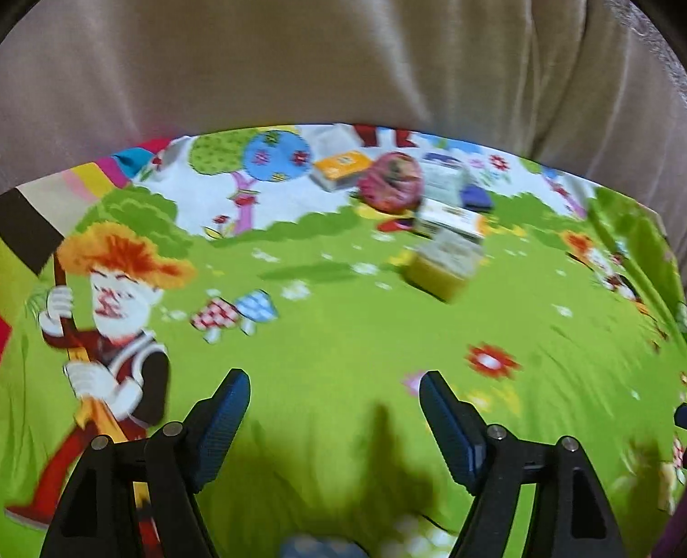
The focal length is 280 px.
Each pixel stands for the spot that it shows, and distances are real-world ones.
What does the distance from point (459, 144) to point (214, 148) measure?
1.327 feet

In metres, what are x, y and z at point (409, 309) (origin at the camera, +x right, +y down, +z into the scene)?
(0.050, 0.023, 0.207)

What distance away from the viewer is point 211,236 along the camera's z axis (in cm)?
26.8

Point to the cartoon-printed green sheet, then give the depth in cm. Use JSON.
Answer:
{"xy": [338, 348], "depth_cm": 17.8}

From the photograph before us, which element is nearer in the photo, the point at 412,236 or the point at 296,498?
the point at 296,498

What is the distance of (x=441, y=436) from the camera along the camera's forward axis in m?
0.09

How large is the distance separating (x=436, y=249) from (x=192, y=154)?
352mm

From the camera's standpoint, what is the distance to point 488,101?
1.173ft

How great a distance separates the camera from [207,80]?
0.886 feet

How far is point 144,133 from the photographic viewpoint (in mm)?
295

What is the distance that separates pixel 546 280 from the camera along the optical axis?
249mm

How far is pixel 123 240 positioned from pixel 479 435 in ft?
0.94

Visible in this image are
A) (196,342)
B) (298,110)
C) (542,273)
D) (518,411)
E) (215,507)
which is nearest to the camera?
(215,507)

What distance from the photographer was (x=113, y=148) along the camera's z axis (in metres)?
0.27

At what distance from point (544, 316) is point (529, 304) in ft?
0.06

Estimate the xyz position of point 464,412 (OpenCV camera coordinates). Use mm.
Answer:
(42, 44, 81)

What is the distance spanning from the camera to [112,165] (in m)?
0.23

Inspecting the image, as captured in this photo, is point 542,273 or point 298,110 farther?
point 298,110
